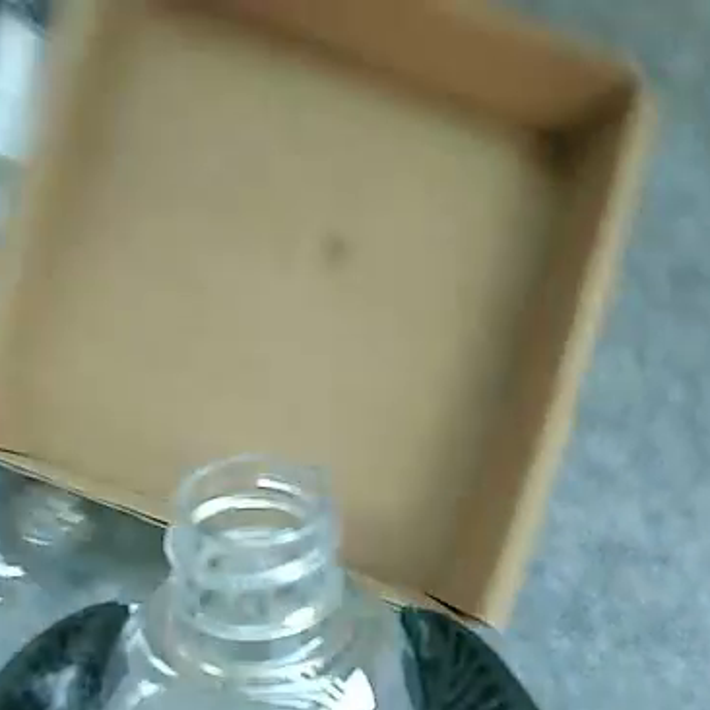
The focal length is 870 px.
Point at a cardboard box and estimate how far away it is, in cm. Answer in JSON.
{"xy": [315, 233], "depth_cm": 26.8}
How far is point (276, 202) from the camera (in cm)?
26.7
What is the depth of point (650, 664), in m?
0.28
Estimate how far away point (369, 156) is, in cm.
26.9
